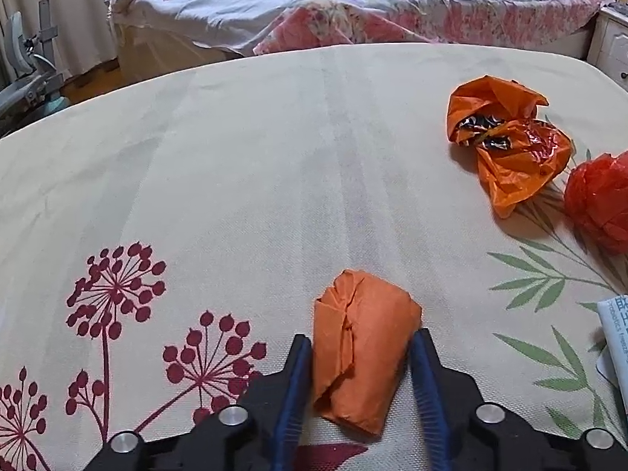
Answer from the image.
Is a finger opening of 0.056 m too small for the orange wrapper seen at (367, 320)? (Y/N) N.
Which way along the image's horizontal axis does the orange wrapper need to go to meet the red plastic bag seen at (619, 198)? Reply with left or right. Right.
Compared to the orange wrapper, which way vertically is the red plastic bag seen at (619, 198) in the image, down or up? Up.
